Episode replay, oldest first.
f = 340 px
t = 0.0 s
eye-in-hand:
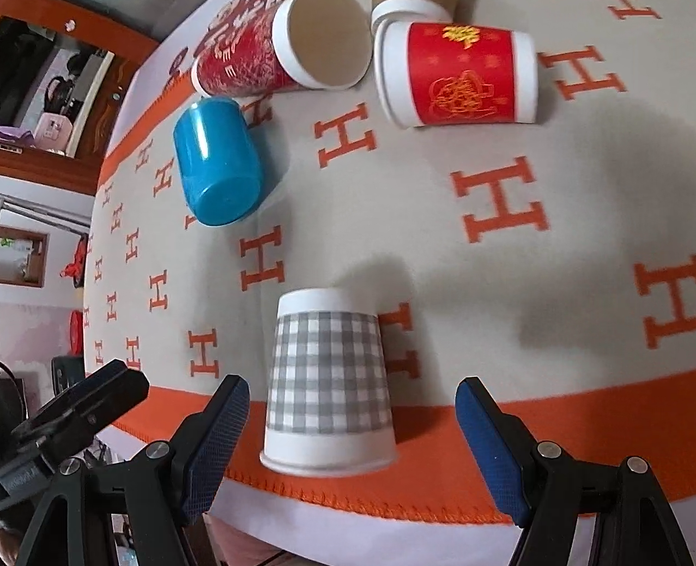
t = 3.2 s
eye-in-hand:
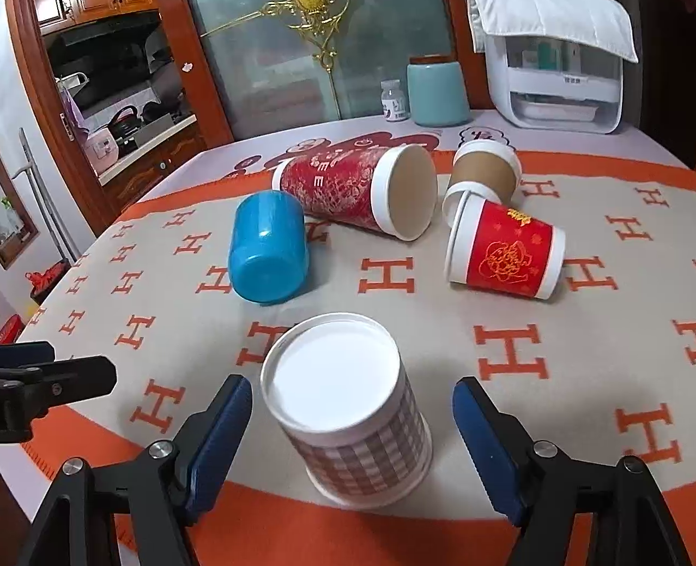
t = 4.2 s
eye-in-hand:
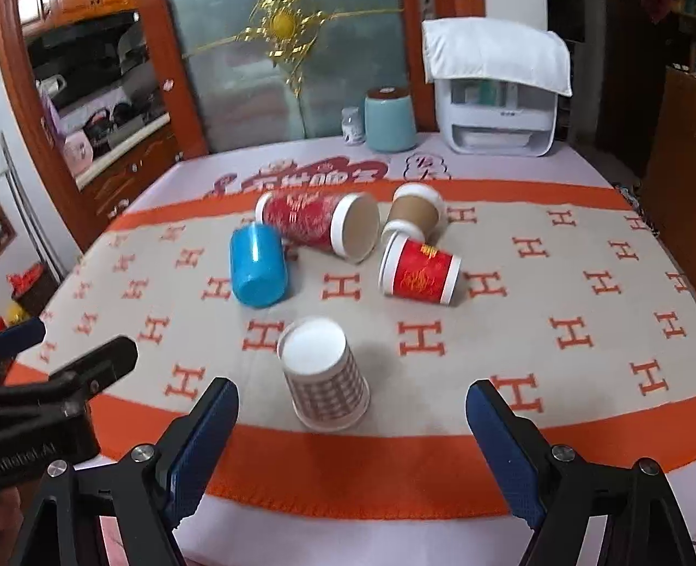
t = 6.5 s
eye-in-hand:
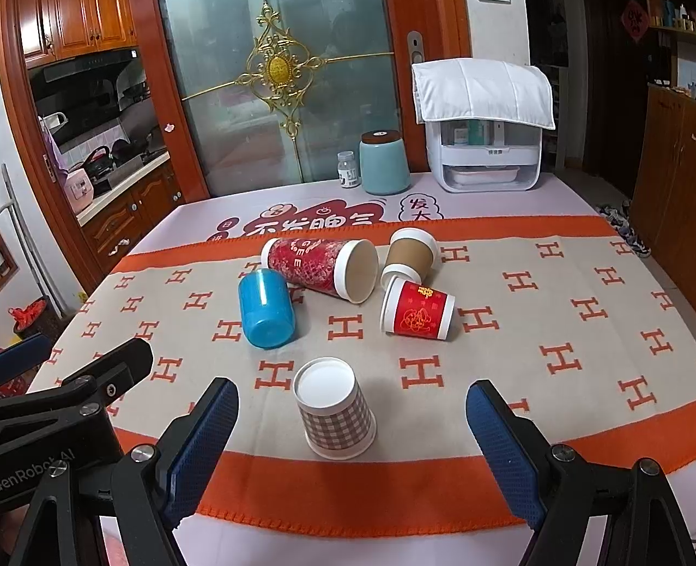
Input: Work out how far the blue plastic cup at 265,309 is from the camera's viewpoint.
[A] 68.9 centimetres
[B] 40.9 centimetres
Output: [B] 40.9 centimetres
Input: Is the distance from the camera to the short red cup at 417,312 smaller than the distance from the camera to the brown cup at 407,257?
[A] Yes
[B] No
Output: [A] Yes
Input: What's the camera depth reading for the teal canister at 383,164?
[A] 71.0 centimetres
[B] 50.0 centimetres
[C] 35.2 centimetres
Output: [A] 71.0 centimetres
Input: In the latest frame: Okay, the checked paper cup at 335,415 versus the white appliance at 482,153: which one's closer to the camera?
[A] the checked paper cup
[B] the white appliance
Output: [A] the checked paper cup
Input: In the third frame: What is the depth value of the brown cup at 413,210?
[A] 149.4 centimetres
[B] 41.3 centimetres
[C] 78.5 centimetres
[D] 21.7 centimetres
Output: [B] 41.3 centimetres
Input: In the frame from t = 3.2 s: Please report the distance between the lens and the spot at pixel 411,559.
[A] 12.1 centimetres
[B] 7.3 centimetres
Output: [A] 12.1 centimetres
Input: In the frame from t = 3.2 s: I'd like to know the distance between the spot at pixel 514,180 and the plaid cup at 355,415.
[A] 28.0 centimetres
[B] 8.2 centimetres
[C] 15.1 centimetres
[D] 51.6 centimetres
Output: [A] 28.0 centimetres
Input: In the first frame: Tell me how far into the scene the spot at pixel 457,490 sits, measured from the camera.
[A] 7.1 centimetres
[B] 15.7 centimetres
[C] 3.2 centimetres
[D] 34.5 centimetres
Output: [B] 15.7 centimetres
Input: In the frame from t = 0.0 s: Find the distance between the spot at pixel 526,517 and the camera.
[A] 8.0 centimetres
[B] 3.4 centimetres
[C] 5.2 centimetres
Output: [C] 5.2 centimetres
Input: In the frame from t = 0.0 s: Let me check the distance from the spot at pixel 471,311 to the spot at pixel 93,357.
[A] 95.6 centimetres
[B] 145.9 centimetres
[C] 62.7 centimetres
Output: [C] 62.7 centimetres
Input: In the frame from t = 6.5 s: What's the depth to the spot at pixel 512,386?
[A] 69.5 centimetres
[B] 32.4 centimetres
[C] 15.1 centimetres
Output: [B] 32.4 centimetres
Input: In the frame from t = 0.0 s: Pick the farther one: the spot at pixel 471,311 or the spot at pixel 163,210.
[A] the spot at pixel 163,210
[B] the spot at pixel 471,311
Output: [A] the spot at pixel 163,210
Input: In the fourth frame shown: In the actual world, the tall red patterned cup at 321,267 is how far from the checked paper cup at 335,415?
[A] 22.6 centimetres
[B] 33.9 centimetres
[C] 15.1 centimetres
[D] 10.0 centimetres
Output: [A] 22.6 centimetres
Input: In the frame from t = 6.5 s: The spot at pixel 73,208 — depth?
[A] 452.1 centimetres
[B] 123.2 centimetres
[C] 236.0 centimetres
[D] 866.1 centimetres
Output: [B] 123.2 centimetres
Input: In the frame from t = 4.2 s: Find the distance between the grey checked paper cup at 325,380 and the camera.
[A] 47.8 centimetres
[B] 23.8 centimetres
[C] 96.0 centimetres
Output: [B] 23.8 centimetres
